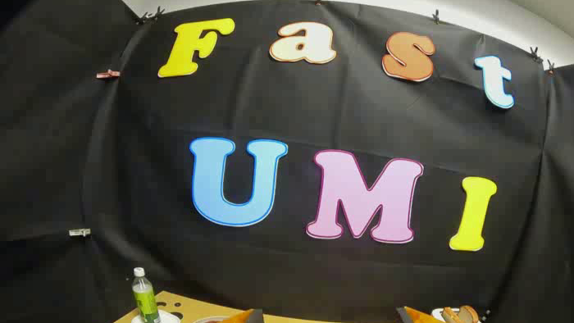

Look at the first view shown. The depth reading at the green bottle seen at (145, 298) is 0.60 metres.
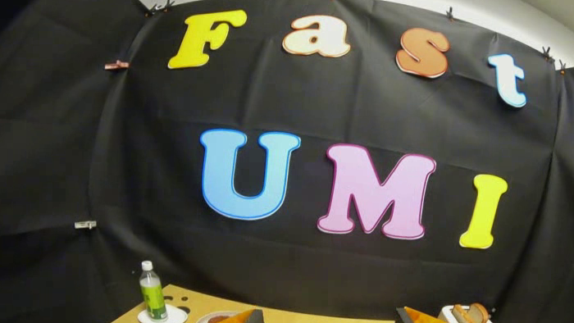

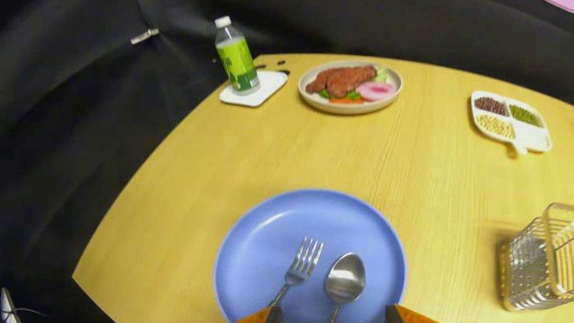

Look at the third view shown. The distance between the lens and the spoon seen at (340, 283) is 0.23 metres.
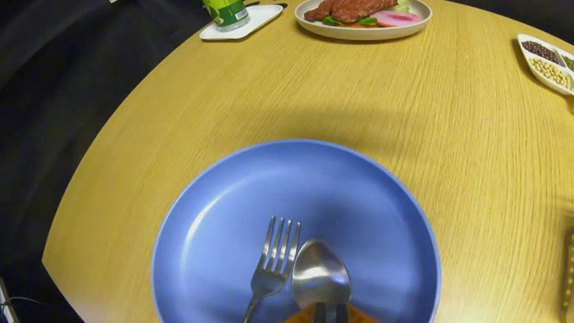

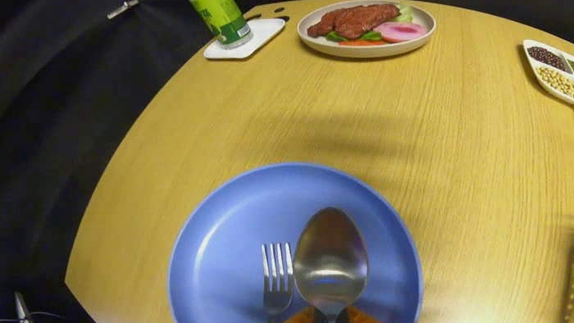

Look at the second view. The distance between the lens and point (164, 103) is 0.95 metres.
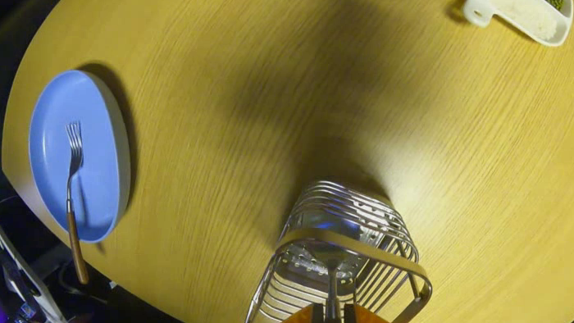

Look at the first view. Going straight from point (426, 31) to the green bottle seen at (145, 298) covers 1.44 metres.
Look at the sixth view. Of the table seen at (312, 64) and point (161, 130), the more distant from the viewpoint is point (161, 130).
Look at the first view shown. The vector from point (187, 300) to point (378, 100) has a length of 1.06 metres.
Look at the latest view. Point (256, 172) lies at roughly 0.20 metres from the camera.
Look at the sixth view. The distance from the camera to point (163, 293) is 0.26 metres.
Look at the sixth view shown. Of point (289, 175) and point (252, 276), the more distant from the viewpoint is point (252, 276).
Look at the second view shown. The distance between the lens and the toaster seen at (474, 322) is 0.39 metres.
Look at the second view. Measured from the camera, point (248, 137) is 0.88 metres away.
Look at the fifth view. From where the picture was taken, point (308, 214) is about 0.21 metres away.
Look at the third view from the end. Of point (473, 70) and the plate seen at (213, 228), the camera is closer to the plate seen at (213, 228).
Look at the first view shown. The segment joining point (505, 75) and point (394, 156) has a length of 0.70 metres.
